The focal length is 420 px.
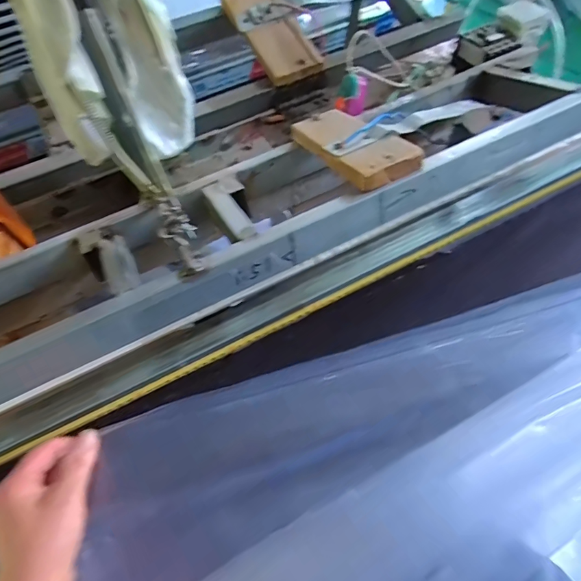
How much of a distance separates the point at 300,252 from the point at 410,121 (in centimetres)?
20.6

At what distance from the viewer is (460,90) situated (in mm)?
561

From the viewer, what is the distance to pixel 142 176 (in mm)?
344

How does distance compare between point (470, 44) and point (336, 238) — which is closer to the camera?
point (336, 238)

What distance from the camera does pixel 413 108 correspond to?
529mm

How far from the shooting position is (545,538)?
2.779 feet

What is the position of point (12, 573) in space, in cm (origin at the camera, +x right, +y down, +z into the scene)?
(-19.3, 19.7, 29.0)

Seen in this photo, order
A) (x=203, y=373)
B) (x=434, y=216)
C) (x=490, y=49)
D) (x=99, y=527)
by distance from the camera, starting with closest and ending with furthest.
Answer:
(x=99, y=527), (x=203, y=373), (x=434, y=216), (x=490, y=49)

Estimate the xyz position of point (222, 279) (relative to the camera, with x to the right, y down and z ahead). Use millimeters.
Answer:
(-60, -9, 368)

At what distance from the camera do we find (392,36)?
649mm

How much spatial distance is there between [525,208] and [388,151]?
223 millimetres

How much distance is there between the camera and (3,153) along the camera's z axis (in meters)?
0.623

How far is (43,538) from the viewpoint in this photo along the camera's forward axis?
30.7 centimetres

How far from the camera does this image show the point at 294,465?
0.393 meters

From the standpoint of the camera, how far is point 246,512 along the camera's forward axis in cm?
38.0

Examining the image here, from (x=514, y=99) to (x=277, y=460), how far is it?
522 millimetres

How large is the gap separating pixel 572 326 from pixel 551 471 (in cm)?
68.4

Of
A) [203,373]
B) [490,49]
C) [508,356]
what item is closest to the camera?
[508,356]

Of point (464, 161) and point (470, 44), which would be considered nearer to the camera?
point (464, 161)

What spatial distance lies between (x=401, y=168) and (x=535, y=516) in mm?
849

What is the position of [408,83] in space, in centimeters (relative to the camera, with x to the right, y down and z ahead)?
(17.0, -29.8, 60.3)

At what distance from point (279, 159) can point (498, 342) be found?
320 millimetres

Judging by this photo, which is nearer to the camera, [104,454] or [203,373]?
[104,454]
